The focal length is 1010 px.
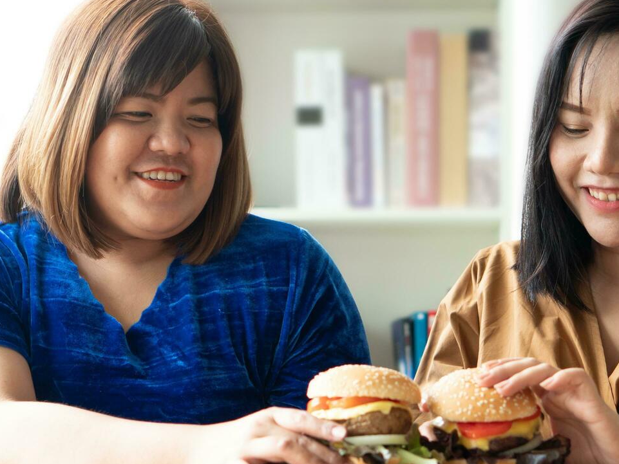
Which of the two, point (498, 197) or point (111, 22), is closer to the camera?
point (111, 22)

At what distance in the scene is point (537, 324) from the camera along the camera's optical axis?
1429mm

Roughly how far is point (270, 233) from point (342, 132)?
86 centimetres

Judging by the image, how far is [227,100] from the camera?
1441 mm

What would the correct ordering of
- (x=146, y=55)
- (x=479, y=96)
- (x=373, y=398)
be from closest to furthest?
(x=373, y=398) → (x=146, y=55) → (x=479, y=96)

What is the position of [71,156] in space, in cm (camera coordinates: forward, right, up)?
(135, -31, 10)

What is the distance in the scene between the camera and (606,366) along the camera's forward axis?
1.37m

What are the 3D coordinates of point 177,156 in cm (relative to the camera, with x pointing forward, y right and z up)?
(136, -18, 10)

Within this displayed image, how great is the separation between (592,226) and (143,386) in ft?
2.08

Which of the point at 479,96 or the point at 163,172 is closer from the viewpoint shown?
the point at 163,172

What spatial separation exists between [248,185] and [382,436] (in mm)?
577

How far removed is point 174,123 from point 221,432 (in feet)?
1.56

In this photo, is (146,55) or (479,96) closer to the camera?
(146,55)

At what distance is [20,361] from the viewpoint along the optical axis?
124cm

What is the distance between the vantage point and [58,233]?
1.40m

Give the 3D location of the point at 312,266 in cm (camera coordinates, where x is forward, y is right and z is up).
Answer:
(149, 0, -5)

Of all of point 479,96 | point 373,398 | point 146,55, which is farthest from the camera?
point 479,96

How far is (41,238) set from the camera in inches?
55.9

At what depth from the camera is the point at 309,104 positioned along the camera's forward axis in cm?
234

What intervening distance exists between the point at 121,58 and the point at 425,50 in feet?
3.74

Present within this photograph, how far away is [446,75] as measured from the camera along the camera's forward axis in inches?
91.4

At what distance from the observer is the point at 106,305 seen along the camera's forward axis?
138 centimetres

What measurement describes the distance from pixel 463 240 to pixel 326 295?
1.11 meters
